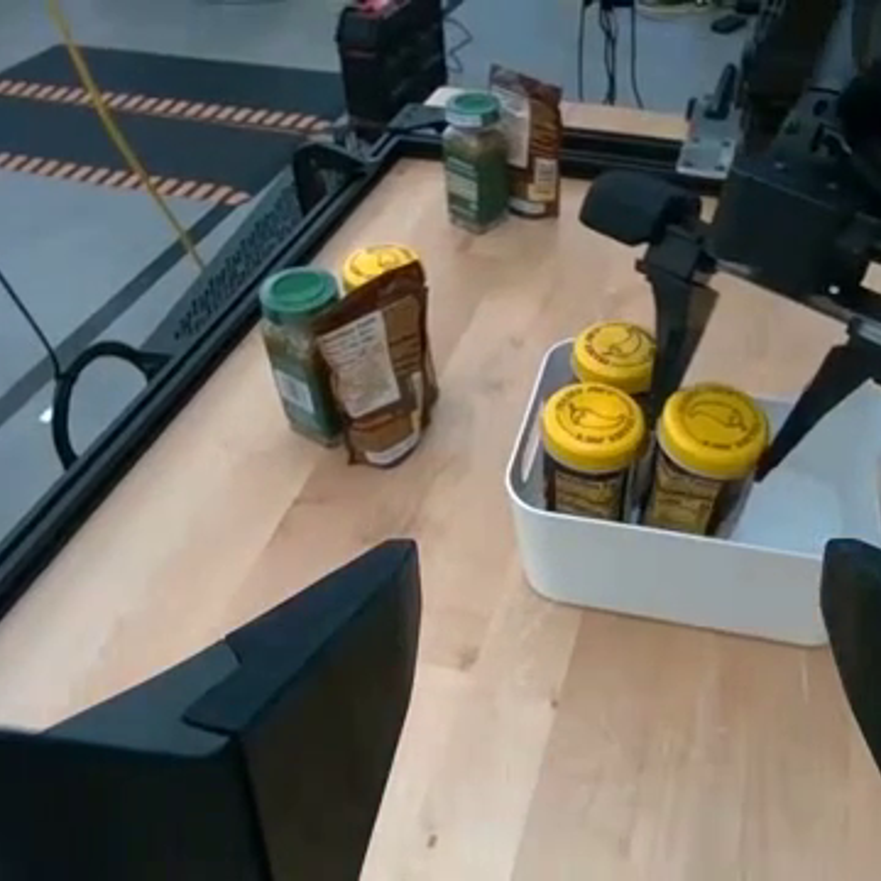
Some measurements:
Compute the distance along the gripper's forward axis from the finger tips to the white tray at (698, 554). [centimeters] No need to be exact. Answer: 23
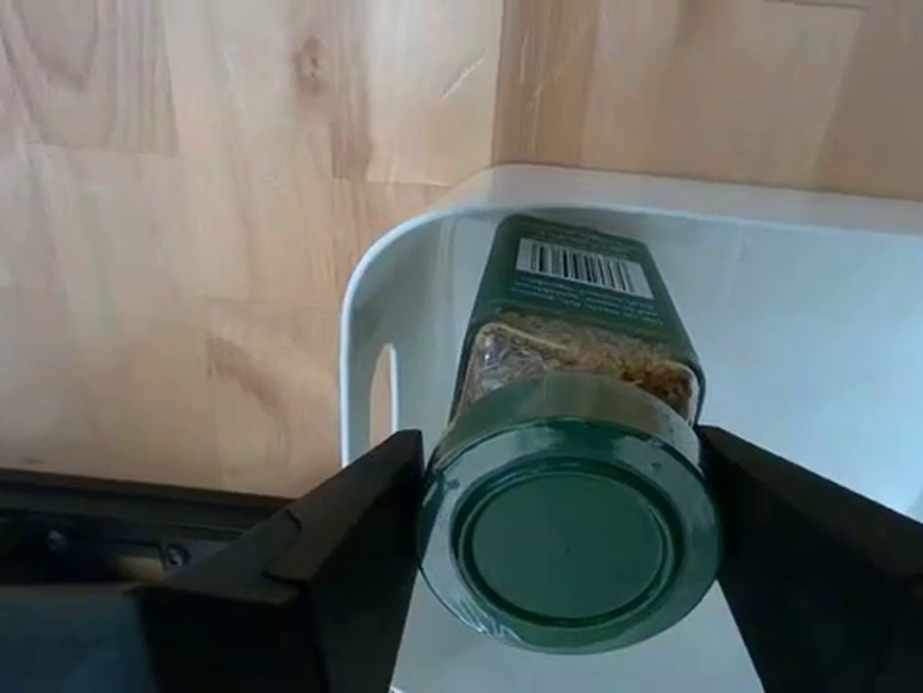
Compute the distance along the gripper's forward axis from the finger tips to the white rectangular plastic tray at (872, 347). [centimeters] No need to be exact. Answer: 9
